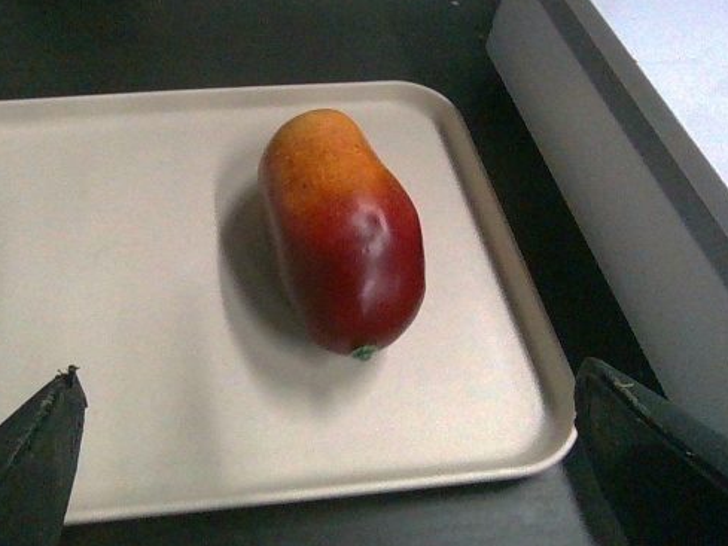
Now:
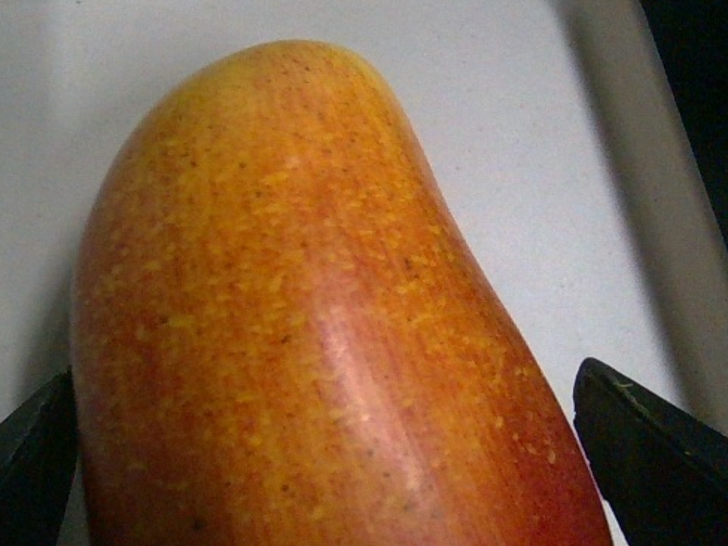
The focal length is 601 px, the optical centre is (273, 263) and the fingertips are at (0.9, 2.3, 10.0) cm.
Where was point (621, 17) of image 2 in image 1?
[457, 124]
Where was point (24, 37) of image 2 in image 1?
[214, 128]
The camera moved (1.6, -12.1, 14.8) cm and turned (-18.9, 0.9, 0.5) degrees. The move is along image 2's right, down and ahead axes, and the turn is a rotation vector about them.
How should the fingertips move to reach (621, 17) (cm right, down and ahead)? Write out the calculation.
Match in image 1: (457, 124)
Lens distortion: small
Without the rotation = (457, 124) rotated by (18.9, -0.9, -0.5) degrees = (471, -112)
Shift in x = 471 - 621 = -150 px
Pixels from centre = 471 - 273 = 198 px
Depth = (focal length · move right - pixels from centre · move ahead) / shift = (601 · 1.6 - 198 · 14.8) / (-150) = (961.6 - 2930.4) / (-150) = -1968.8 / (-150) = 13.1 cm
Right of the camera = (x - centre x) · depth / focal length = (621 - 273) · 13.1 / 601 = 7.6 cm
Down from the camera = (y - centre y) · depth / focal length = (17 - 263) · 13.1 / 601 = -5.4 cm
Offset = (right, down, depth) - fingertips = (7.6, -5.4, 13.1) - (0.9, 2.3, 10.0) = (6.7, -7.7, 3.1) cm
Would the fingertips close on that exact spot? no
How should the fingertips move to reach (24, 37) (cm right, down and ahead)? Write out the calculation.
Match in image 1: (214, 128)
Lens distortion: small
Without the rotation = (214, 128) rotated by (18.9, -0.9, -0.5) degrees = (193, -106)
Shift in x = 193 - 24 = 169 px
Pixels from centre = 193 - 273 = -80 px
Depth = (focal length · move right - pixels from centre · move ahead) / shift = (601 · 1.6 - (-80) · 14.8) / 169 = (961.6 - (-1184)) / 169 = 2145.6 / 169 = 12.7 cm
Right of the camera = (x - centre x) · depth / focal length = (24 - 273) · 12.7 / 601 = -5.3 cm
Down from the camera = (y - centre y) · depth / focal length = (37 - 263) · 12.7 / 601 = -4.8 cm
Offset = (right, down, depth) - fingertips = (-5.3, -4.8, 12.7) - (0.9, 2.3, 10.0) = (-6.2, -7.1, 2.7) cm
Would the fingertips close on that exact spot? no
